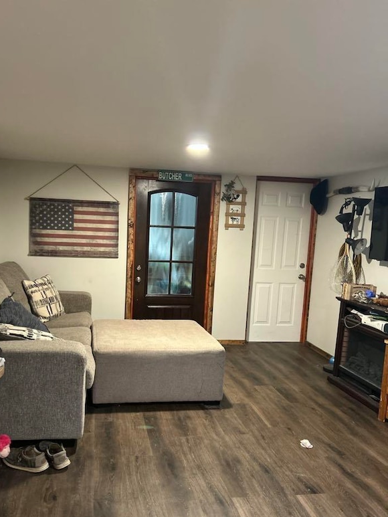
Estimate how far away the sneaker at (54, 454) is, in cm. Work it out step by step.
Opposite edges: (45, 440), (63, 469)
Physical size across the line of sight ≈ 20.2 cm
Apparent size = √((63 - 45)² + (469 - 440)²) = 34 px
Focal length ≈ 430 px
Depth = focal length · physical size / apparent size = 430 · 20.2 / 34 = 255.5 cm
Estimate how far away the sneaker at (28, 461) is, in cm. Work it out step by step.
Opposite edges: (2, 460), (47, 460)
Physical size across the line of sight ≈ 26.5 cm
Apparent size = 47 - 2 = 45 px
Depth = focal length · physical size / apparent size = 430 · 26.5 / 45 = 253.2 cm
